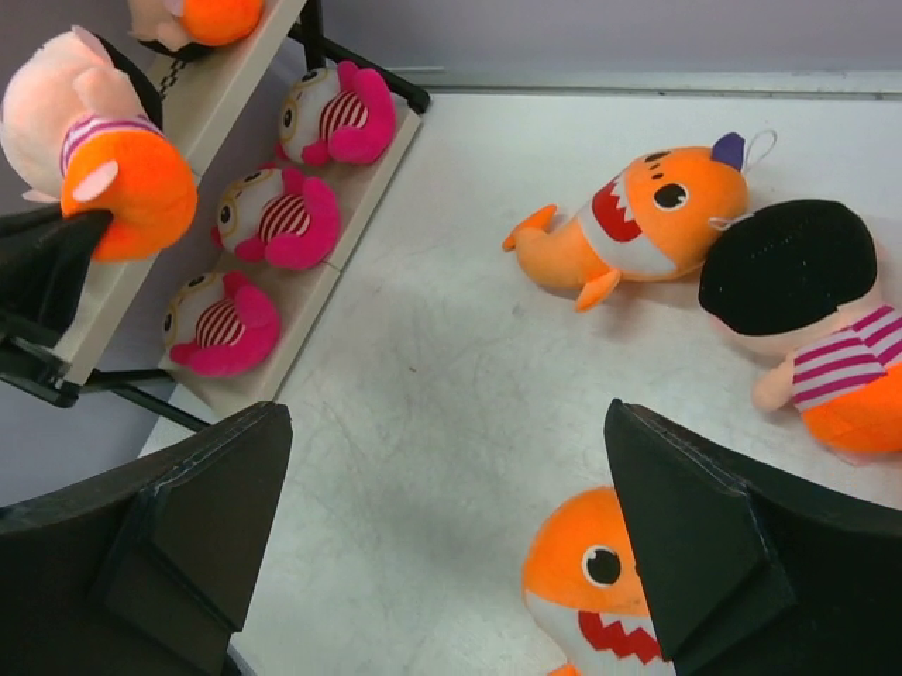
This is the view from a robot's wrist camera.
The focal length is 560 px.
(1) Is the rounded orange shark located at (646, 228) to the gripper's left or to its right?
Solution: Right.
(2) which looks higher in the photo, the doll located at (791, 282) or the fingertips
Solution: The doll located at (791, 282).
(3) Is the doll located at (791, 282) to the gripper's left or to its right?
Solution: Right.
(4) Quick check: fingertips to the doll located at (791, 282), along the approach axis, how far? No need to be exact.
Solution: 17 cm.
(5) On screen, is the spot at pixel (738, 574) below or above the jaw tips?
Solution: Below.
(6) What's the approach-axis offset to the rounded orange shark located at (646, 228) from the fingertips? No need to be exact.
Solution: 24 cm.
